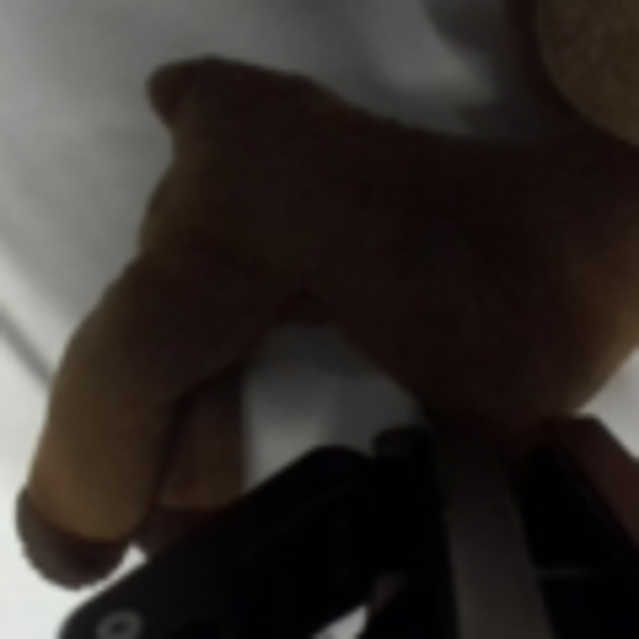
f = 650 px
1. Distance of the surface at (x=330, y=51) relative to the surface at (x=83, y=539)?
about 12.6 centimetres
2. Given the surface at (x=83, y=539) and the surface at (x=169, y=147), return the one farther from the camera.
the surface at (x=169, y=147)
3. Is the surface at (x=260, y=190) nearer the camera than the surface at (x=222, y=8) is? (Y/N)
Y
